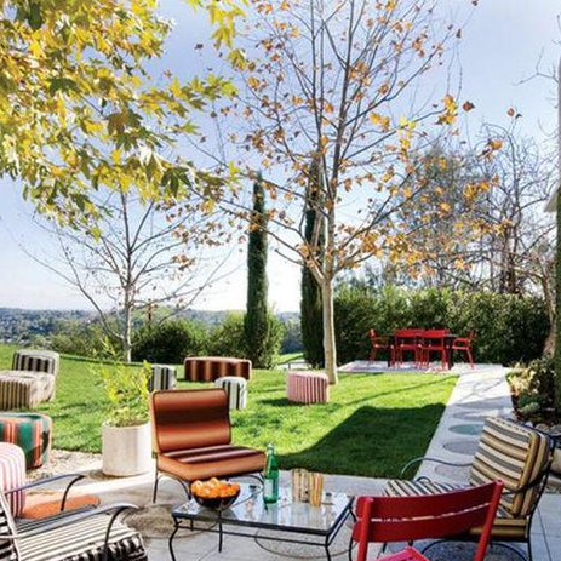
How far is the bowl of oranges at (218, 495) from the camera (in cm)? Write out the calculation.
Edge pixels: (189, 485), (238, 495)
Actual span ≈ 32.7 cm
Span in the image = √((238 - 189)² + (495 - 485)²) = 50 px
Focal length ≈ 610 px
Distance = focal length · actual span / span in the image = 610 · 32.7 / 50 = 398.9 cm
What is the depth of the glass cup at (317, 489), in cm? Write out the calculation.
Edge pixels: (317, 472), (316, 506)
Actual span ≈ 23.0 cm
Span in the image = √((317 - 316)² + (506 - 472)²) = 34 px
Distance = focal length · actual span / span in the image = 610 · 23.0 / 34 = 412.6 cm
